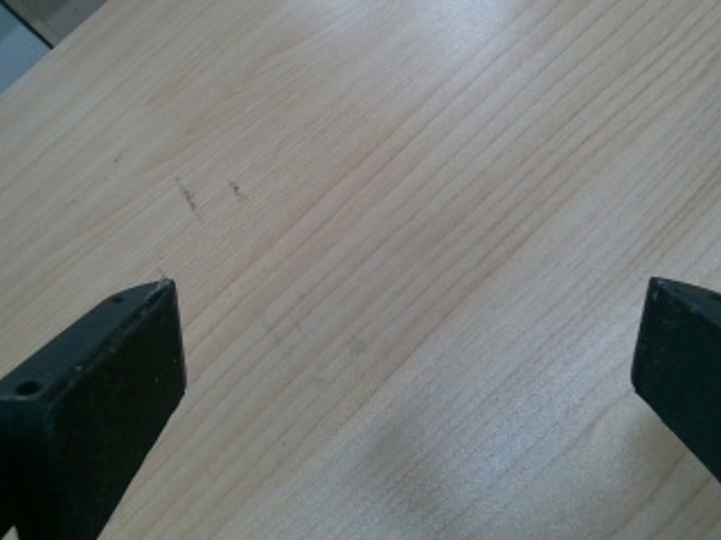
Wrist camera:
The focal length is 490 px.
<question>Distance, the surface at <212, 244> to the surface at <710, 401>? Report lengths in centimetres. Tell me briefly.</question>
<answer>That's roughly 18.0 centimetres.</answer>
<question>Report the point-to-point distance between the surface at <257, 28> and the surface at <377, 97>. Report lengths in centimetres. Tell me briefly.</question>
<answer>Around 11.5 centimetres, point to point.</answer>
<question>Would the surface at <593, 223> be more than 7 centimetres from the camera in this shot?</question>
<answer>Yes</answer>
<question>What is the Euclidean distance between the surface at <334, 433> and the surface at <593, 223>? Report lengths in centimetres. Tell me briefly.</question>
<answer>That's roughly 10.1 centimetres.</answer>
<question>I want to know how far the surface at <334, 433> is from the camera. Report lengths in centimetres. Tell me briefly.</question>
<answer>That's 14.9 centimetres.</answer>
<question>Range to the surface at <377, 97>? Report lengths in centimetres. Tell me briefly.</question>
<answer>Maybe 21.2 centimetres.</answer>
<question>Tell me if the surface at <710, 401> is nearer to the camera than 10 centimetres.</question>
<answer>Yes</answer>
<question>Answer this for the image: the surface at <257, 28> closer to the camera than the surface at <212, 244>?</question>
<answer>No</answer>
